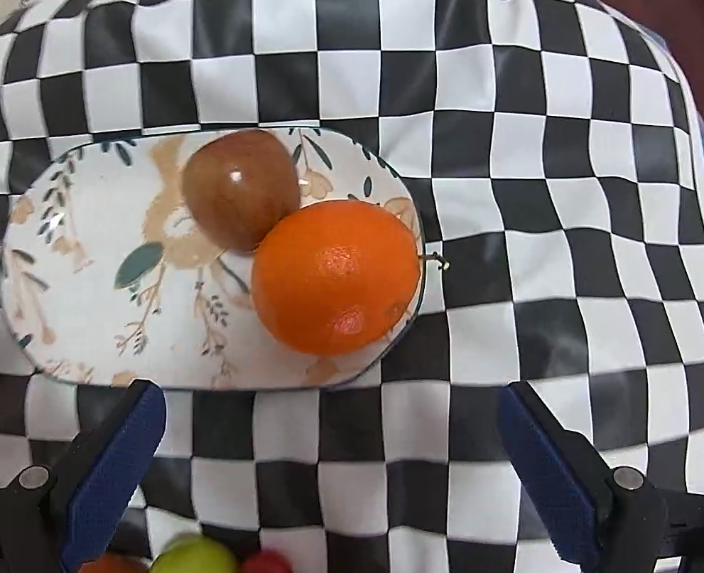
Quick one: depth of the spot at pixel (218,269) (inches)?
around 10.4 in

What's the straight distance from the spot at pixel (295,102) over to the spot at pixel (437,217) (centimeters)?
around 12.4 cm

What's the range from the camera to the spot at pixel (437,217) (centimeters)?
around 25.4 cm

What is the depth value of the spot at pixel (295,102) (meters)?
around 0.276 m

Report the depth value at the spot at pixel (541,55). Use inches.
around 9.9 in

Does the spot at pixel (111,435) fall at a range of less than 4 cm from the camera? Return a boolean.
false

